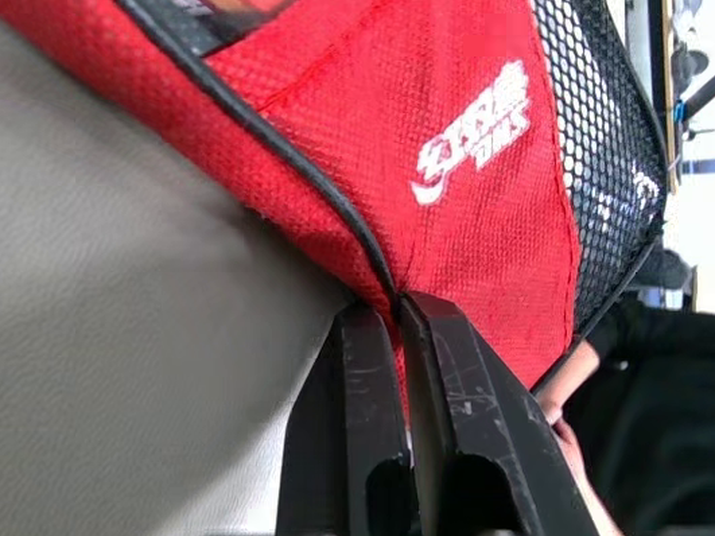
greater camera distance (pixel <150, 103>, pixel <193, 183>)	pixel <193, 183>
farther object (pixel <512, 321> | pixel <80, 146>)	pixel <512, 321>
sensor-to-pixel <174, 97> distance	6 cm
